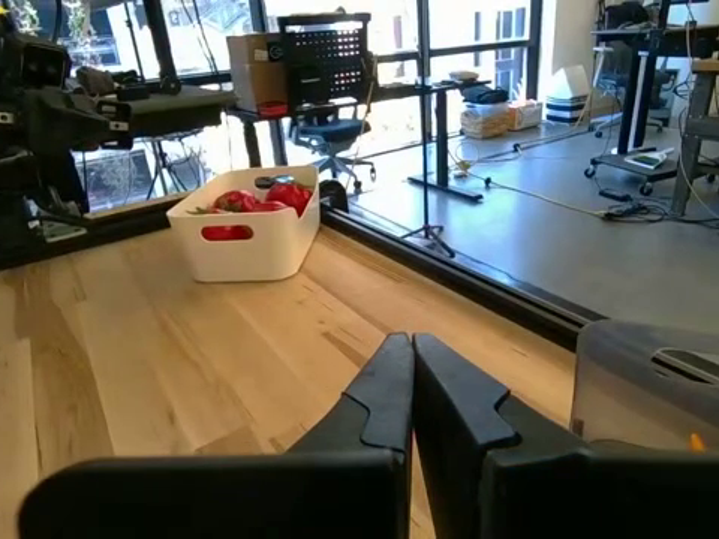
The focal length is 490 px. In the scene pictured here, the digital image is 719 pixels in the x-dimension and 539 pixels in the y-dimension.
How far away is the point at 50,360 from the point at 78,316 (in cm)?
7.6

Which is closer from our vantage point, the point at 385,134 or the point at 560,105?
the point at 385,134

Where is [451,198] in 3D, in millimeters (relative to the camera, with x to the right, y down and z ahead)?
(650, -499, 3405)

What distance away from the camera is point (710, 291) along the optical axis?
2069 millimetres

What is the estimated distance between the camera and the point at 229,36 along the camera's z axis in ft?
7.952

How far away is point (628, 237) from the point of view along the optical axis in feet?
8.550

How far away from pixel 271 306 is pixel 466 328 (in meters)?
0.193

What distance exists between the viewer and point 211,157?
11.004 ft

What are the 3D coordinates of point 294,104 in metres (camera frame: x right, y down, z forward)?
(-0.322, -0.824, 2.425)

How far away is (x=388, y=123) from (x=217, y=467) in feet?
14.465

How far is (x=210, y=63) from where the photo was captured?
11.093ft

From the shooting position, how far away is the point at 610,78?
4549mm

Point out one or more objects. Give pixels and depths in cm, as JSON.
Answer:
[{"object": "office chair", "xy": [331, 142], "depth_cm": 367.6}, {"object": "white bin", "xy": [250, 250], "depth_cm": 52.5}]

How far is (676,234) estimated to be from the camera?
8.530 feet

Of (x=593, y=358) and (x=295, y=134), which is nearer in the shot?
(x=593, y=358)

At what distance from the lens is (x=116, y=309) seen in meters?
0.511

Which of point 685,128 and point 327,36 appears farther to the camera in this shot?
point 685,128

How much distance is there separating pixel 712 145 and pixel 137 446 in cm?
366.5
